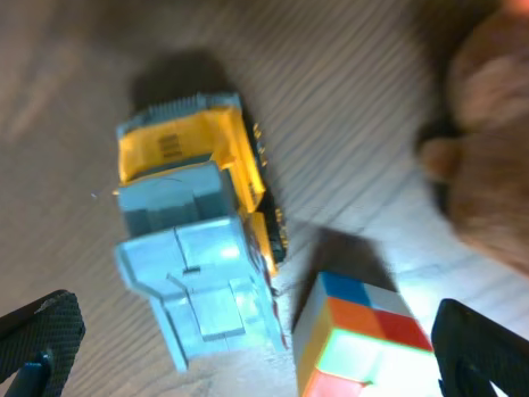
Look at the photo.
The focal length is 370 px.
tcp to the multicoloured cube along the approach axis, how far
Reply in plain English.
Answer:
1.9 inches.
Left or right of the gripper: the multicoloured cube? Reply in plain English.
Answer:
Pretty sure it's right.
Vertically, in the gripper's view, how far is the multicoloured cube from the jaws' center line? Reply in plain English.
Answer:
Offset is 2.4 inches down.
